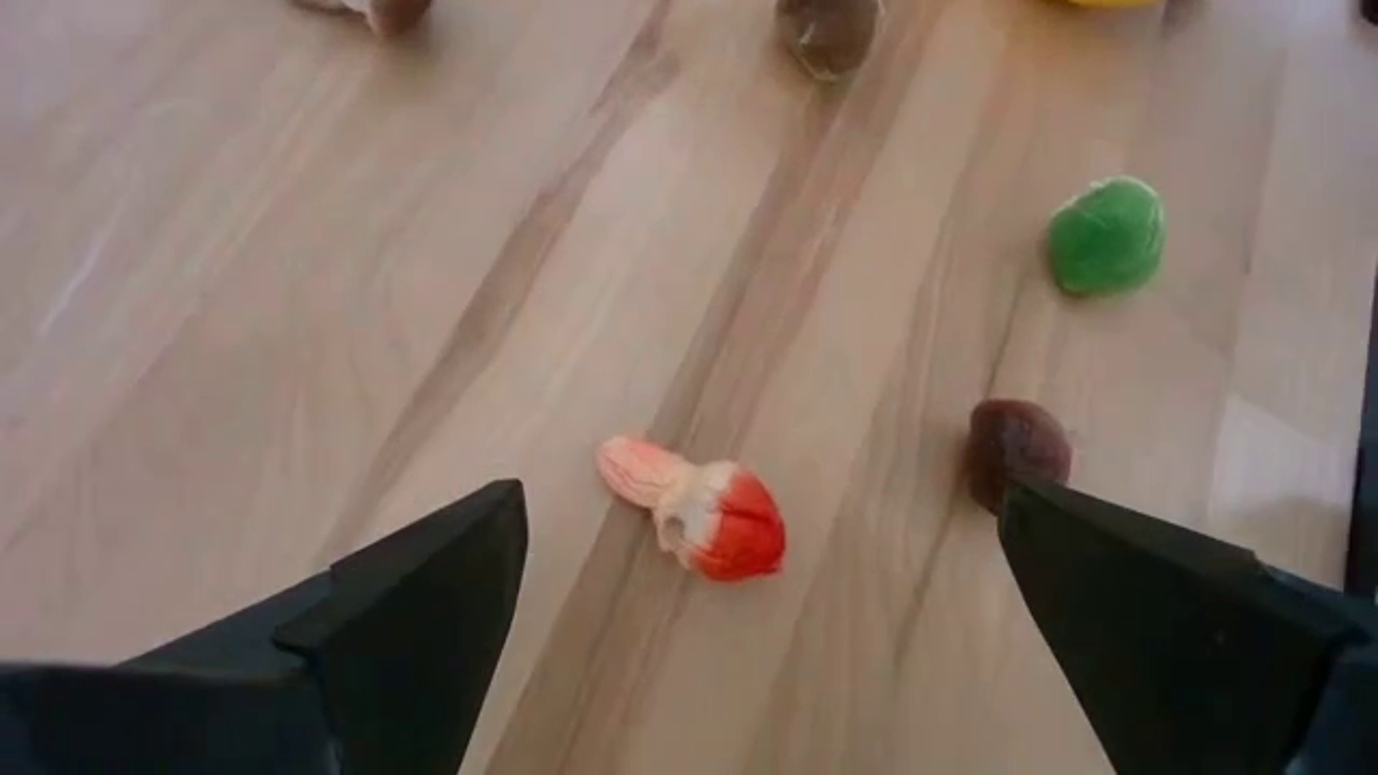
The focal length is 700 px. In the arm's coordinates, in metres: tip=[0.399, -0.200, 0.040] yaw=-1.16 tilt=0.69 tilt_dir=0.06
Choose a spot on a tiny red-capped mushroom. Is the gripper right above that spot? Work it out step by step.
Tiny red-capped mushroom: pixel (715, 513)
Where the gripper would land: (713, 531)
Error right in the picture ≈ 0.001 m
Error up in the picture ≈ 0.004 m
Picture right, in the arm's axes = (cos(yaw), sin(yaw)) = (cos(-1.16), sin(-1.16)) = (0.399, -0.917)
Picture up, in the arm's axes = (-sin(yaw), cos(yaw)) = (0.917, 0.399)
Move = error right · picture right + error up · picture up = 0.001 · (0.399, -0.917) + 0.004 · (0.917, 0.399) = (0.004, 0.001) m
Target = tip + move = (0.399, -0.200) + (0.004, 0.001) = (0.403, -0.199) m
Distance to move = √(0.004² + 0.001²) = 0.004 m
Lined up (within 0.02 m)? 0.004 < 0.02, so yes
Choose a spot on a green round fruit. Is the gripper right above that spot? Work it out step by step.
Green round fruit: pixel (1107, 224)
Where the gripper would land: (713, 531)
Error right in the picture ≈ 0.105 m
Error up in the picture ≈ 0.079 m
Picture right, in the arm's axes = (cos(yaw), sin(yaw)) = (cos(-1.16), sin(-1.16)) = (0.399, -0.917)
Picture up, in the arm's axes = (-sin(yaw), cos(yaw)) = (0.917, 0.399)
Move = error right · picture right + error up · picture up = 0.105 · (0.399, -0.917) + 0.079 · (0.917, 0.399) = (0.114, -0.065) m
Target = tip + move = (0.399, -0.200) + (0.114, -0.065) = (0.513, -0.265) m
Distance to move = √(0.114² + (-0.065)²) = 0.131 m
Lined up (within 0.02 m)? 0.131 ≥ 0.02, so no
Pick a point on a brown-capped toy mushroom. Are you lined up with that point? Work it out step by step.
Brown-capped toy mushroom: pixel (830, 41)
Where the gripper would land: (713, 531)
Error right in the picture ≈ 0.034 m
Error up in the picture ≈ 0.125 m
Picture right, in the arm's axes = (cos(yaw), sin(yaw)) = (cos(-1.16), sin(-1.16)) = (0.399, -0.917)
Picture up, in the arm's axes = (-sin(yaw), cos(yaw)) = (0.917, 0.399)
Move = error right · picture right + error up · picture up = 0.034 · (0.399, -0.917) + 0.125 · (0.917, 0.399) = (0.128, 0.019) m
Target = tip + move = (0.399, -0.200) + (0.128, 0.019) = (0.527, -0.181) m
Distance to move = √(0.128² + 0.019²) = 0.129 m
Lined up (within 0.02 m)? 0.129 ≥ 0.02, so no
